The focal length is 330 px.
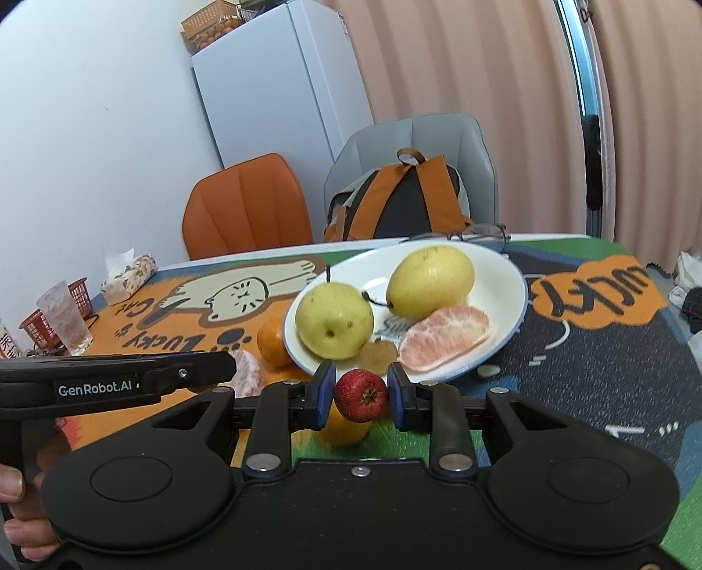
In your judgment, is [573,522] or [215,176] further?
[215,176]

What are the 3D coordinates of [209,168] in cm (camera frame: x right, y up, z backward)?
(-61.1, 49.2, -116.4)

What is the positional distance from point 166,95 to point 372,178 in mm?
907

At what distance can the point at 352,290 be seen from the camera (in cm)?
25.5

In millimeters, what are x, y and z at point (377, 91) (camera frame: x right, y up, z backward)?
(75, 896, -1291)

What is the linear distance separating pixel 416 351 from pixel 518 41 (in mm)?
1418

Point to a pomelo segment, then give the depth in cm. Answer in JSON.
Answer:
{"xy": [248, 373], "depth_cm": 25.3}

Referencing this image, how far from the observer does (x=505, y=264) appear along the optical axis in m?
0.271

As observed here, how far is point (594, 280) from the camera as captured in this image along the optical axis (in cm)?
27.3

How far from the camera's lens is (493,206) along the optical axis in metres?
0.651

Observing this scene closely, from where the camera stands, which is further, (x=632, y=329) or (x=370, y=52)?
(x=370, y=52)

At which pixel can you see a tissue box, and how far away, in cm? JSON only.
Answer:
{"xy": [130, 274], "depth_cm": 60.0}

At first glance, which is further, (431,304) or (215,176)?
(215,176)

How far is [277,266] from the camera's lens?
503 millimetres

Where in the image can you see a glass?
(66, 318)

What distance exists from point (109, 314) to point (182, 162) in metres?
0.736

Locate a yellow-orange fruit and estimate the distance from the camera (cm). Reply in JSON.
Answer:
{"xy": [347, 430], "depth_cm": 19.1}

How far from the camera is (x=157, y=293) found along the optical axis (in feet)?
1.850

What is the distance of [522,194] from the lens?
1.297m

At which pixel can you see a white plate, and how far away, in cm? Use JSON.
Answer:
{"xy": [505, 281], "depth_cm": 26.0}

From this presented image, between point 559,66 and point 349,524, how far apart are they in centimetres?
154.1

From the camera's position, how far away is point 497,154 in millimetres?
1251

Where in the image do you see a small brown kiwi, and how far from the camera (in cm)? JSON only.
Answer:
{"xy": [380, 353], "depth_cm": 23.5}
